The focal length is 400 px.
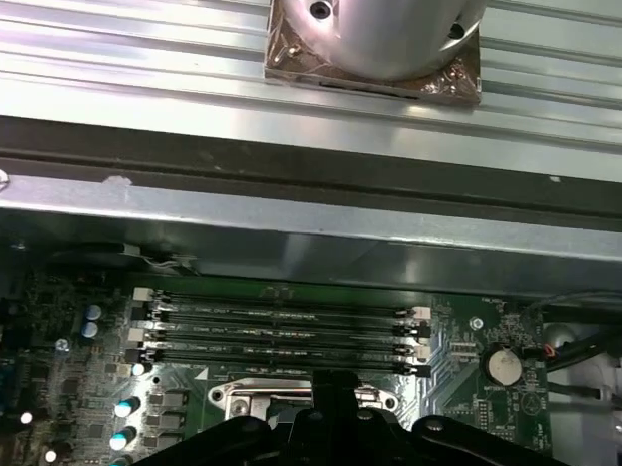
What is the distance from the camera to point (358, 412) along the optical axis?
0.118m

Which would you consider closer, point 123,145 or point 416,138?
point 123,145

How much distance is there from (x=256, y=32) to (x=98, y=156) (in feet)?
0.827

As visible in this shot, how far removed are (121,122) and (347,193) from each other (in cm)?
23.2

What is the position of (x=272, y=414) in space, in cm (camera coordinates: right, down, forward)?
(-2.0, 9.3, 20.3)

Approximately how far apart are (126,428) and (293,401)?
0.086 meters

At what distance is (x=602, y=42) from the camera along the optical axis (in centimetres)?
33.0

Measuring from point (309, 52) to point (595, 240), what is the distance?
0.789 feet

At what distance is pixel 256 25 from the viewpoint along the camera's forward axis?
294 millimetres

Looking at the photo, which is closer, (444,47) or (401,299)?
(401,299)

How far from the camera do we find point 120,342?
0.686 ft

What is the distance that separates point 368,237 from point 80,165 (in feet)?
0.197

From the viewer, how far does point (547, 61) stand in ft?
1.049

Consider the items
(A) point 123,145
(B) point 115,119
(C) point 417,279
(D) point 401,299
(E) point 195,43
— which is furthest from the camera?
(E) point 195,43

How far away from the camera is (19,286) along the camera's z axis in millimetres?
206

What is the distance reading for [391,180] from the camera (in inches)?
3.36

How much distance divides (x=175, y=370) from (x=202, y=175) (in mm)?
161

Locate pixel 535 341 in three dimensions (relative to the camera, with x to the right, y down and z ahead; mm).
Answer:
(134, 65, 237)

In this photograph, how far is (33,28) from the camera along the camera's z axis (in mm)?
270

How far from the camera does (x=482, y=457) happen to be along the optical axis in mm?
95

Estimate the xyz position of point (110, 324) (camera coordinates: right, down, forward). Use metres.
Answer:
(-0.107, 0.049, 0.210)

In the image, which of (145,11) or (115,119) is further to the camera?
(145,11)

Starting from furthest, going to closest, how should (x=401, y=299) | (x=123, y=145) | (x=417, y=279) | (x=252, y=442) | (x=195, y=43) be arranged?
(x=195, y=43)
(x=401, y=299)
(x=417, y=279)
(x=252, y=442)
(x=123, y=145)
